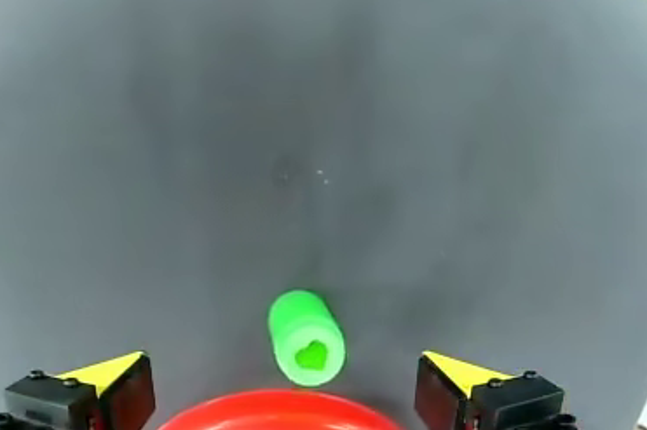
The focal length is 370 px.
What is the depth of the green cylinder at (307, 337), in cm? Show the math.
True span ≈ 2.4 cm
Edges: (272, 345), (342, 331)
Span in the image = √((342 − 272)² + (345 − 331)²) = 71 px
Depth = focal length × true span ÷ span in the image = 370 × 2.4 ÷ 71 = 12.5 cm
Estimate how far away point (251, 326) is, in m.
0.168
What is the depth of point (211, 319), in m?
0.167
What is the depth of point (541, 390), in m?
0.064
